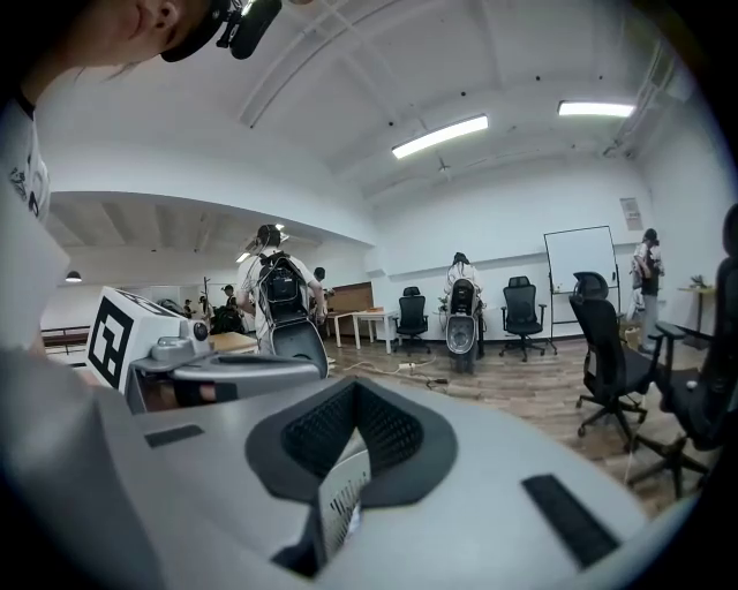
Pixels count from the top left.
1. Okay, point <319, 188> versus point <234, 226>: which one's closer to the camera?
Point <319, 188>.
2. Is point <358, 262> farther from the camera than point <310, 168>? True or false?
True.
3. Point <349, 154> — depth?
Around 2.31 m.
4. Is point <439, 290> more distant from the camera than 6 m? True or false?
False.
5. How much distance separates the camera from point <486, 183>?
Around 2.27 m.
